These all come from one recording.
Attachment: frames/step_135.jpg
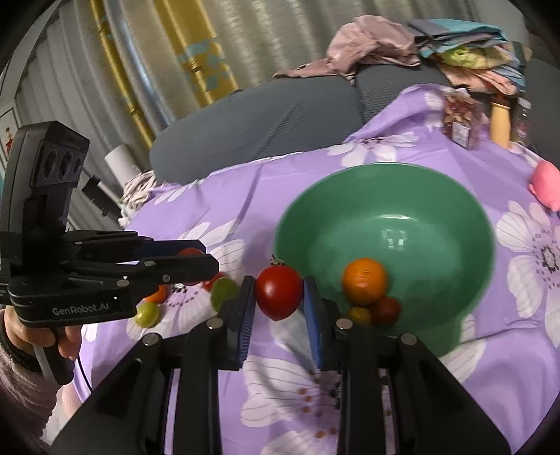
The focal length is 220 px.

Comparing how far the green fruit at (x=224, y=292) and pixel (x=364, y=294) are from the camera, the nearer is pixel (x=364, y=294).
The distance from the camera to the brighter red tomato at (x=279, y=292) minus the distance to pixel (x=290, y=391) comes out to -22 mm.
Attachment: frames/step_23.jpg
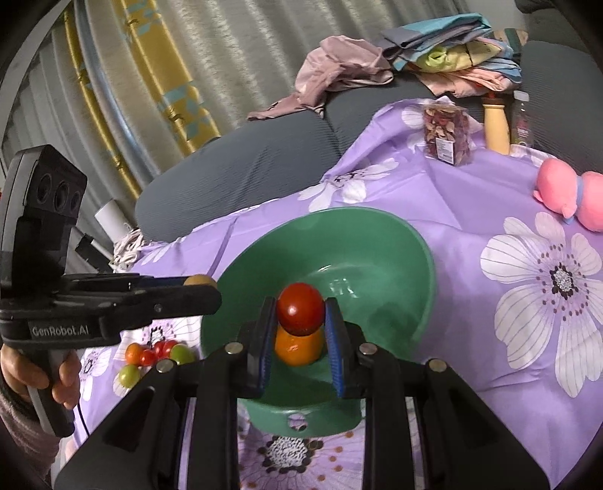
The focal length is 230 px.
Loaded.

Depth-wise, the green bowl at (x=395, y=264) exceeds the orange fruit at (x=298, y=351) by 30 mm.
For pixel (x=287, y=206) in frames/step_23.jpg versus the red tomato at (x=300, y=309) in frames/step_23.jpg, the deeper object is pixel (x=287, y=206) in frames/step_23.jpg.
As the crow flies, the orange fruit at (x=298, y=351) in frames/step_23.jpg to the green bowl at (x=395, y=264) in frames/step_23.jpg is 123 mm.
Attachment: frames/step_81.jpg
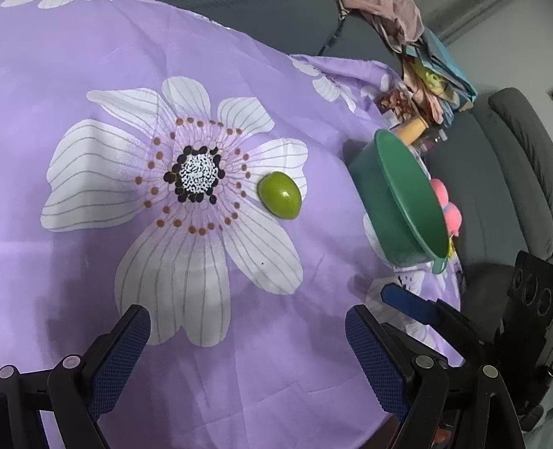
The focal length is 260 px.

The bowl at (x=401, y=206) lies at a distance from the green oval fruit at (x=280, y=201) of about 135 mm.
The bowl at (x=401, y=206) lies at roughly 261 mm from the camera.
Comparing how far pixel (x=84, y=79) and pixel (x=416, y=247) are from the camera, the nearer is pixel (x=84, y=79).
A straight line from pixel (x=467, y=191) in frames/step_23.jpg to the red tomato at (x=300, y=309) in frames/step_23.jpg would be 352 mm long.
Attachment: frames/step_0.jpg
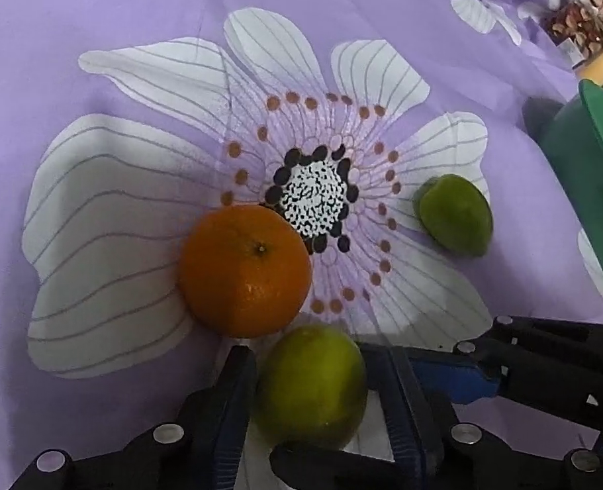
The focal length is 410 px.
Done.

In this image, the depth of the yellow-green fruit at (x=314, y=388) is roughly 108 mm.
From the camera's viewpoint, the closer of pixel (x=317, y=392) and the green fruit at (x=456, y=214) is pixel (x=317, y=392).
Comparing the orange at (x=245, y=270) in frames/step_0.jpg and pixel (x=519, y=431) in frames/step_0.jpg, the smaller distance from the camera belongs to the orange at (x=245, y=270) in frames/step_0.jpg.
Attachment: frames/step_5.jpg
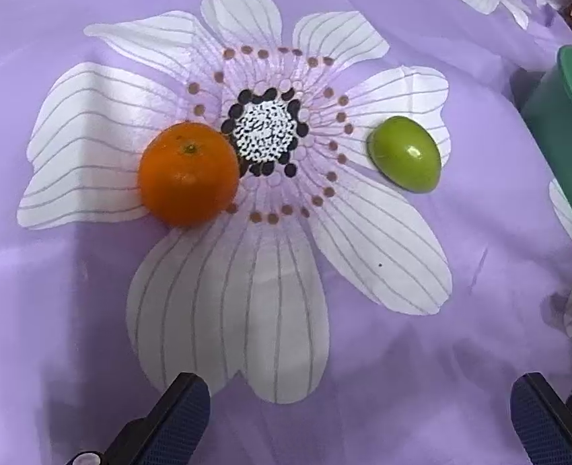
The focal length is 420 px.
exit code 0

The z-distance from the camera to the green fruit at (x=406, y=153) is 208 mm.
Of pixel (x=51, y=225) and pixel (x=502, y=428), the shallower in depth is pixel (x=51, y=225).
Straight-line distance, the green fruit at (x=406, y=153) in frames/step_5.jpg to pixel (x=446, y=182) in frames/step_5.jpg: 44 mm.
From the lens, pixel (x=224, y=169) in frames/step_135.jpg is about 619 mm away.
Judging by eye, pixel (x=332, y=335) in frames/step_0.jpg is 121 mm from the camera.
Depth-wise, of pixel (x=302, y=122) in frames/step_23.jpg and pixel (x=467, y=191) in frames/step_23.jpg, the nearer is pixel (x=467, y=191) in frames/step_23.jpg.
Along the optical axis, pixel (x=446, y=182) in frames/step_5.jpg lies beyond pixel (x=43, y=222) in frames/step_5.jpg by 105 mm.
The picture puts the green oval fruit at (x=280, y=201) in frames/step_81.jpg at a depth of 229 mm.
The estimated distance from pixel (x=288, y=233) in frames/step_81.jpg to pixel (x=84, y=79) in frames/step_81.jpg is 243 mm.
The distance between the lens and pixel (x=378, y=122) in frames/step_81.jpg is 550 mm.
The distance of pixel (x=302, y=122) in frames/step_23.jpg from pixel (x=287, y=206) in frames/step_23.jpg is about 225 mm.
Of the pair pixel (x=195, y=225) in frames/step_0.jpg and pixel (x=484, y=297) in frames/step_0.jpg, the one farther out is pixel (x=484, y=297) in frames/step_0.jpg.
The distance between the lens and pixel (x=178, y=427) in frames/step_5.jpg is 93 mm.
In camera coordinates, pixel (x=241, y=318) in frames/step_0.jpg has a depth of 118 mm.
